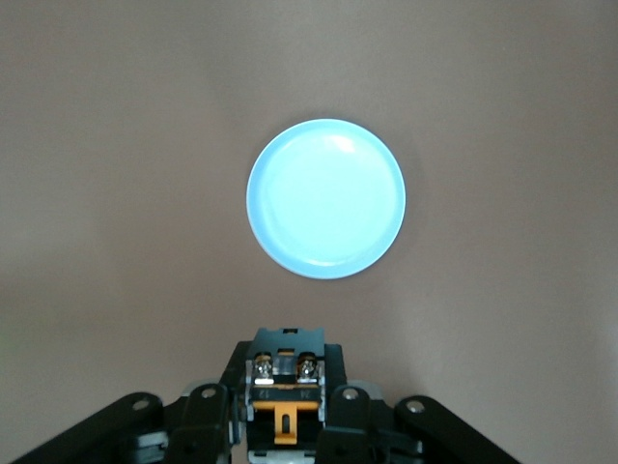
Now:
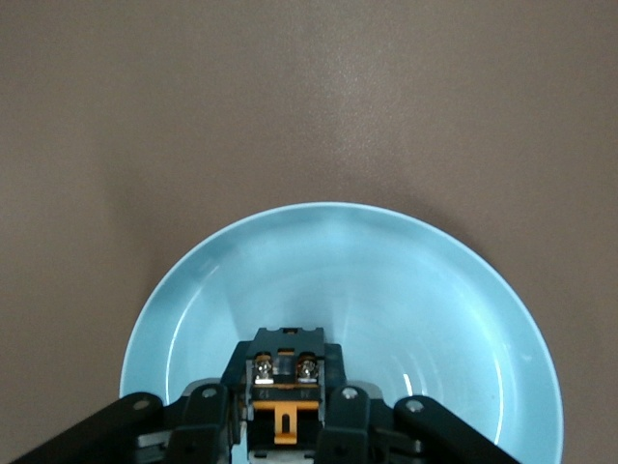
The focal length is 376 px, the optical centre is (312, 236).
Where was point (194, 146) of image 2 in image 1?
[262, 106]
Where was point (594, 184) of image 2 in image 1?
[411, 103]
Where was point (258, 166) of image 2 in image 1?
[287, 111]
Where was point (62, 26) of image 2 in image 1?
[204, 65]
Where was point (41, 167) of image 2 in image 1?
[200, 122]
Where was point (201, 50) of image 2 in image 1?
[261, 69]
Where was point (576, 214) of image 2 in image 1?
[407, 115]
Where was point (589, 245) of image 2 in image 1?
[413, 126]
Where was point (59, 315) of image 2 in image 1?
[212, 182]
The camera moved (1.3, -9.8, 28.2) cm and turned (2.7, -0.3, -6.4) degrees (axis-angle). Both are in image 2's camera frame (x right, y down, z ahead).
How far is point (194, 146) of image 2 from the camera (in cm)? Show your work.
In image 1: (262, 106)
Lens distortion: small
Without the rotation = (262, 106) rotated by (-2.7, 0.3, 6.4) degrees = (278, 121)
Parallax in x = 278 − 194 = 84 px
Pixels from centre = 278 − 312 = -34 px
Depth = (focal length × move right − pixels from centre × move ahead) ÷ parallax = (376 × 1.3 − (-34) × 28.2) ÷ 84 = (488.8 − (-958.8)) ÷ 84 = 1447.6 ÷ 84 = 17.2 cm
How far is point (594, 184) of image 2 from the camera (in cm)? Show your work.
In image 1: (411, 103)
Lens distortion: small
Without the rotation = (411, 103) rotated by (-2.7, 0.3, 6.4) degrees = (425, 134)
Parallax in x = 425 − 594 = -169 px
Pixels from centre = 425 − 312 = 113 px
Depth = (focal length × move right − pixels from centre × move ahead) ÷ parallax = (376 × 1.3 − 113 × 28.2) ÷ (-169) = (488.8 − 3186.6) ÷ (-169) = -2697.8 ÷ (-169) = 16.0 cm
